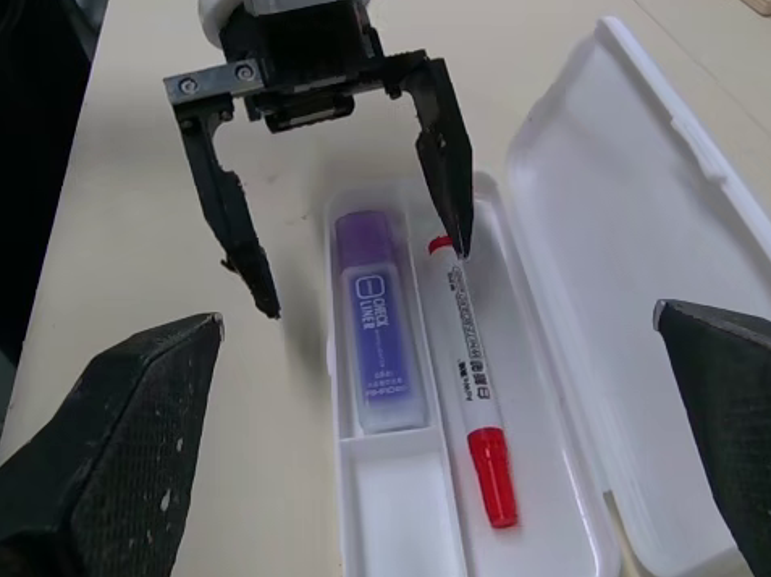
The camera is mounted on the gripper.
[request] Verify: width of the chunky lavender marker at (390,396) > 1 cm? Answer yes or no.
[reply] yes
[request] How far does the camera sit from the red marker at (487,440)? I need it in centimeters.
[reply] 23.7 cm
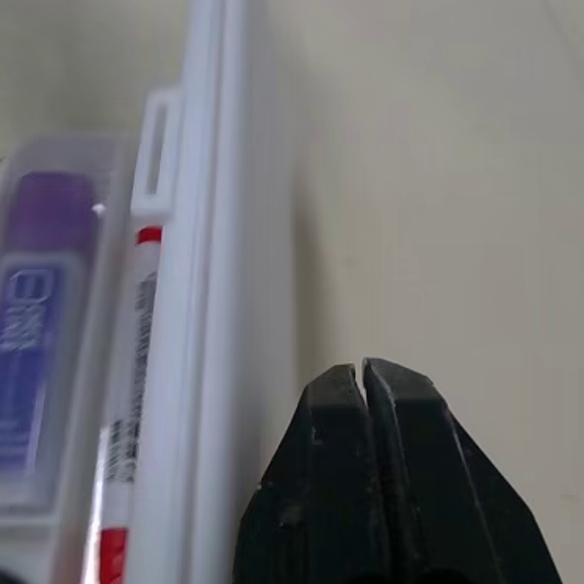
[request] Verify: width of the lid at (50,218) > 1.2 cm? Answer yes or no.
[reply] yes
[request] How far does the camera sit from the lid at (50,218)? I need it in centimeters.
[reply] 20.6 cm
